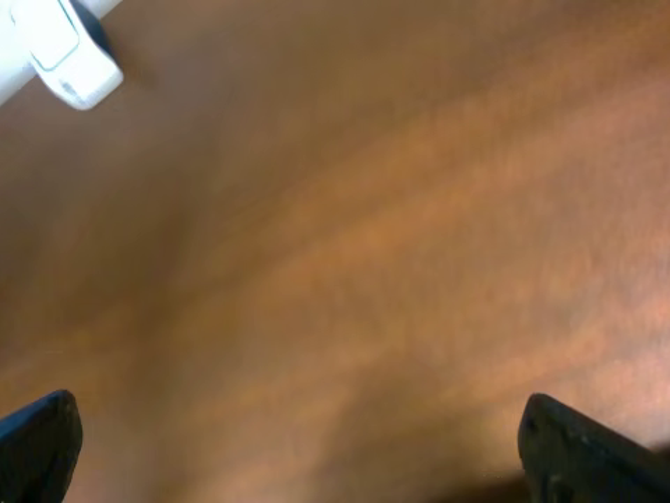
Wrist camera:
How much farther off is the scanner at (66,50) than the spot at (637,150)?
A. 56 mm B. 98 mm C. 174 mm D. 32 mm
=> C.
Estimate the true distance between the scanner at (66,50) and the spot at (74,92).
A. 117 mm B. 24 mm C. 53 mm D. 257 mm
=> C.
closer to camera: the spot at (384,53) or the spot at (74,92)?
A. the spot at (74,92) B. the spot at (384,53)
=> B.
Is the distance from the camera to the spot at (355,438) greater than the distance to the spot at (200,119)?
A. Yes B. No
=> B.
